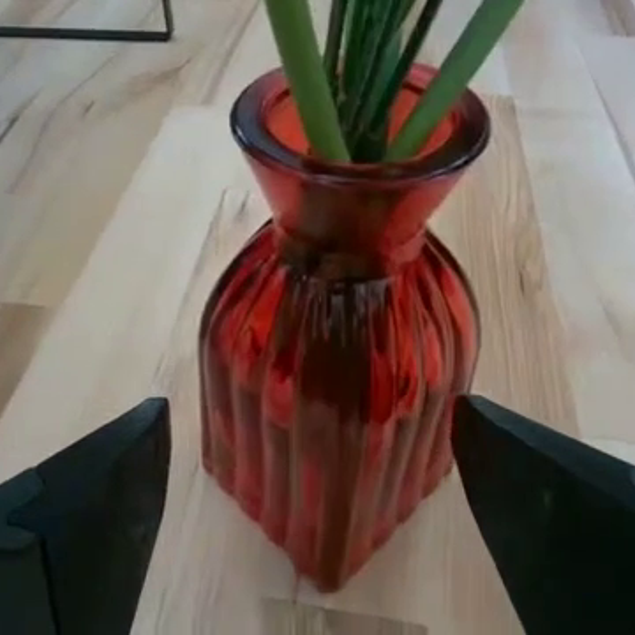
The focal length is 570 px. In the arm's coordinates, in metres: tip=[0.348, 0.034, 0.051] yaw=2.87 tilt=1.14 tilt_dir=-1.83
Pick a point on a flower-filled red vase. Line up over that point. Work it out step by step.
Flower-filled red vase: pixel (336, 378)
Going straight down, the gripper lands at: (315, 453)
Error right in the image: about 0.003 m
Error up in the image: about 0.007 m
Image right, in the arm's axes = (cos(yaw), sin(yaw)) = (cos(2.87), sin(2.87)) = (-0.963, 0.268)
Image up, in the arm's axes = (-sin(yaw), cos(yaw)) = (-0.268, -0.963)
Move = error right * image right + error up * image up = 0.003 * (-0.963, 0.268) + 0.007 * (-0.268, -0.963) = (-0.005, -0.006) m
Goal = tip + move = (0.348, 0.034) + (-0.005, -0.006) = (0.343, 0.028) m
Distance to move = sqrt((-0.005)^2 + (-0.006)^2) = 0.008 m
Lined up already (within 0.02 m)? 0.008 < 0.02, so yes
